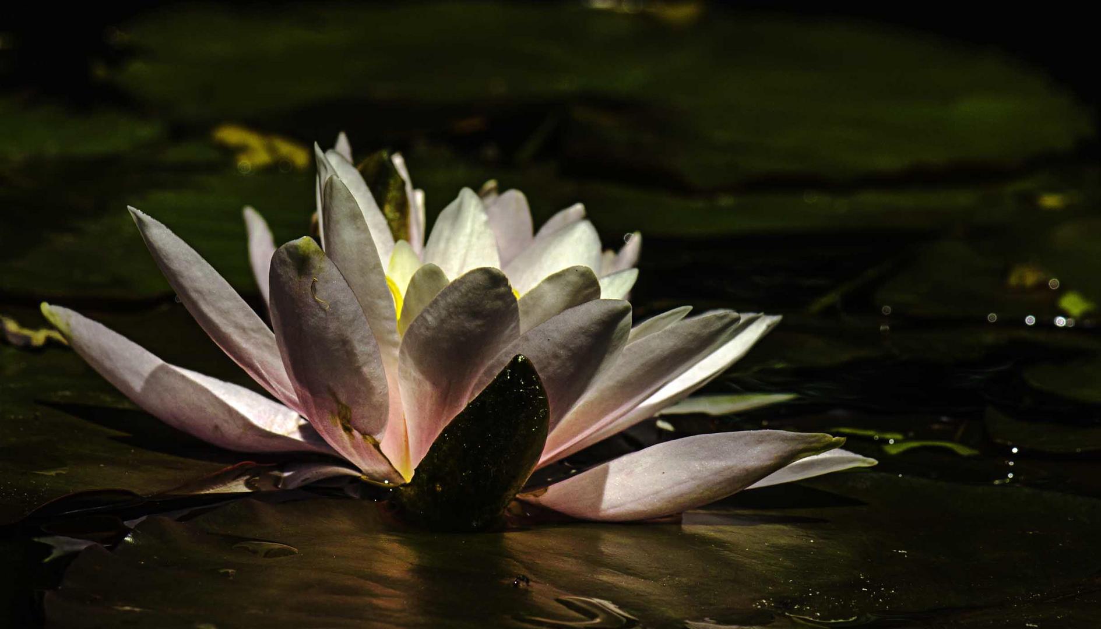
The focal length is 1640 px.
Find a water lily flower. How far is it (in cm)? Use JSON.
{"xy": [453, 359], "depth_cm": 23.1}
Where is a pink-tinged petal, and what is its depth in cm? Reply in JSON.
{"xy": [678, 474], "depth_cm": 23.5}
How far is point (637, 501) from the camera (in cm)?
23.7
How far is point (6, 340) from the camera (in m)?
0.301
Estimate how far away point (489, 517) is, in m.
0.234
